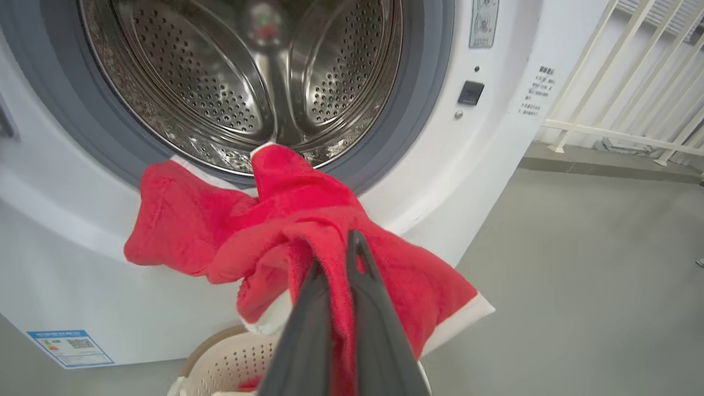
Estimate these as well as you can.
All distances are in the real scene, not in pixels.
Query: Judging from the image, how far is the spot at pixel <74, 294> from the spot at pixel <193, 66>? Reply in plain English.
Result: Straight-line distance, the spot at pixel <74, 294> to the spot at pixel <193, 66>: 16.9 inches.
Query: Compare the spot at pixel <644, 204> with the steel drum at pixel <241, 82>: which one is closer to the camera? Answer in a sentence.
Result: Weighing the spot at pixel <644, 204> against the steel drum at pixel <241, 82> for camera distance, the nearer is the steel drum at pixel <241, 82>.
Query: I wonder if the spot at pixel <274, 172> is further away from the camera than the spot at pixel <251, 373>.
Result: no
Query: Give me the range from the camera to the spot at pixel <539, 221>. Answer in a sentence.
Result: Measured from the camera, the spot at pixel <539, 221> is 40.7 inches away.
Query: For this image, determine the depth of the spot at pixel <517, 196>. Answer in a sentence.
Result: Measured from the camera, the spot at pixel <517, 196> is 46.0 inches away.
